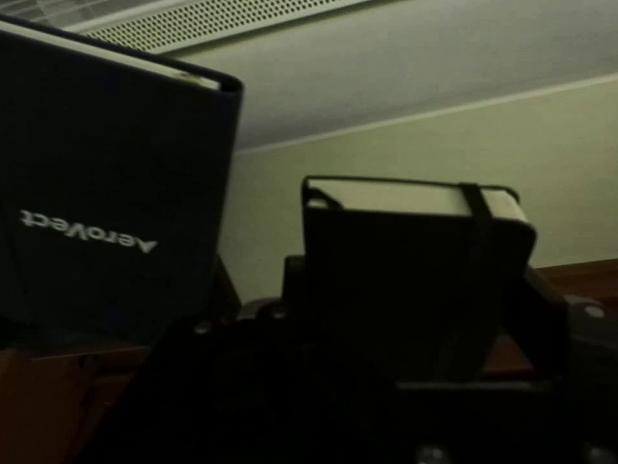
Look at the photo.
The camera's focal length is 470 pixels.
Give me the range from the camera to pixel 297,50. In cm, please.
roughly 37.4 cm

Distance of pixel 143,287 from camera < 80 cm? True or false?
true

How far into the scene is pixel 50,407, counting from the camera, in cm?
roughly 37.7 cm

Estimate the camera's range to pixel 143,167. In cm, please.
roughly 24.1 cm

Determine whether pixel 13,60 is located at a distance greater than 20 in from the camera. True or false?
false

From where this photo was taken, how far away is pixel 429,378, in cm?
roughly 18.1 cm

